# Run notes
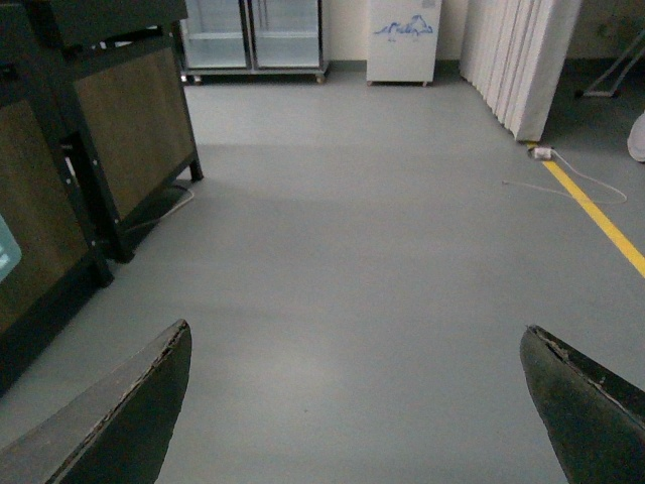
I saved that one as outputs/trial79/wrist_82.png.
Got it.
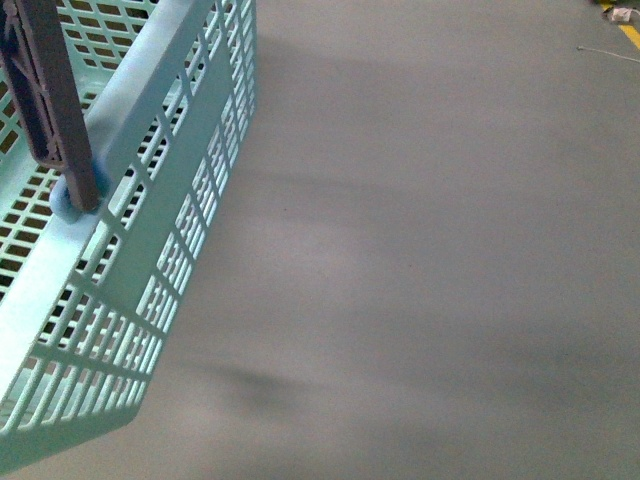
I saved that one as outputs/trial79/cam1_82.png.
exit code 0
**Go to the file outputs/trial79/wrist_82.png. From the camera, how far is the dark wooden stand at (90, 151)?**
109.7 cm.

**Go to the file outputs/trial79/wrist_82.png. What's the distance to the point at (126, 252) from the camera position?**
125.6 cm.

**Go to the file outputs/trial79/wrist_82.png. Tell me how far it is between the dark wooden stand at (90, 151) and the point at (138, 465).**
122.5 cm.

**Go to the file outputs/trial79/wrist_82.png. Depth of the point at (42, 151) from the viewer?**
94.7 cm.

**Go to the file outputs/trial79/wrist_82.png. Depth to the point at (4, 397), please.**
83.4 cm.

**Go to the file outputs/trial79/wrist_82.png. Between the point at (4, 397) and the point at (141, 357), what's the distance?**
102.5 cm.

